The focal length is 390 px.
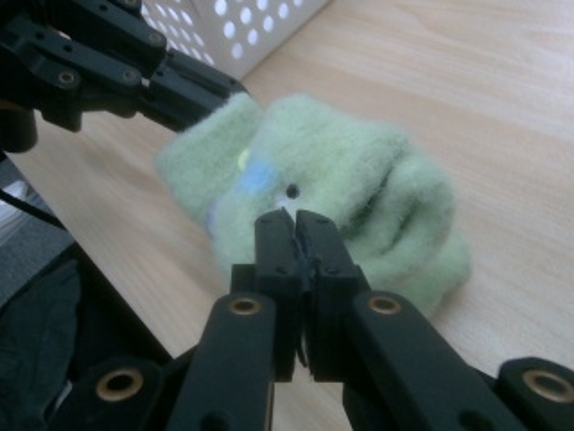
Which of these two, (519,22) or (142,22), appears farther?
(519,22)

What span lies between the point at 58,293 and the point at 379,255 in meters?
0.29

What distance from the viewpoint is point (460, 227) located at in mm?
177

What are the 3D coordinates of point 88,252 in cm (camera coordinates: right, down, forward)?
(-11.8, 2.2, 22.3)

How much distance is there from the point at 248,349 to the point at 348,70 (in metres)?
0.23

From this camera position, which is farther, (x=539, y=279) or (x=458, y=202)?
(x=458, y=202)

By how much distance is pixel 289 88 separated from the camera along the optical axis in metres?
0.26

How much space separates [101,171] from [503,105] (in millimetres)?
246

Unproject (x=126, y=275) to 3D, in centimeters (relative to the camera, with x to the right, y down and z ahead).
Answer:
(-8.8, 3.3, 20.8)

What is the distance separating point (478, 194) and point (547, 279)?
0.147ft

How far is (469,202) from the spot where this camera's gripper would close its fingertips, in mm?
109

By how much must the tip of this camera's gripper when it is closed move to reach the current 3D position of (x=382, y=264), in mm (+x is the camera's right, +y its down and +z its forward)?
(30, 8, 8)

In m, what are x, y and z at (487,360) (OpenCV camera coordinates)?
(0.072, 0.052, 0.147)

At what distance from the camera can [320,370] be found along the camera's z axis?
2.97 inches

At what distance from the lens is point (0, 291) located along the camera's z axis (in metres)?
1.07

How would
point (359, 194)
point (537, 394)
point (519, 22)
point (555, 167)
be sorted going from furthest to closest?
point (519, 22), point (555, 167), point (359, 194), point (537, 394)

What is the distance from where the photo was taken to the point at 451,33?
0.24m

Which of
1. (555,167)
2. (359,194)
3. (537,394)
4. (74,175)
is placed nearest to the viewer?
(537,394)

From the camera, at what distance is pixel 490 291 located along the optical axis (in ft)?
0.52

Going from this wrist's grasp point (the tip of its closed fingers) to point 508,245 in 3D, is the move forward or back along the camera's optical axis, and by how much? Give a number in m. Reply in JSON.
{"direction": "forward", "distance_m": 0.055}

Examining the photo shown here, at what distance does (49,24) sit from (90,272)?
19.9 cm

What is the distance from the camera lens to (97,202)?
0.24m

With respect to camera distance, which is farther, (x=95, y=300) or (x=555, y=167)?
(x=95, y=300)

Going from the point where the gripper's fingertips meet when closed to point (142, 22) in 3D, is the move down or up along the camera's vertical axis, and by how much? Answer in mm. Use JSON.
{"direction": "up", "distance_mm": 91}

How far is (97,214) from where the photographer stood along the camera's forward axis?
0.24 metres

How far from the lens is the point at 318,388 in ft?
0.51

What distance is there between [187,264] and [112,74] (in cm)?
10.0
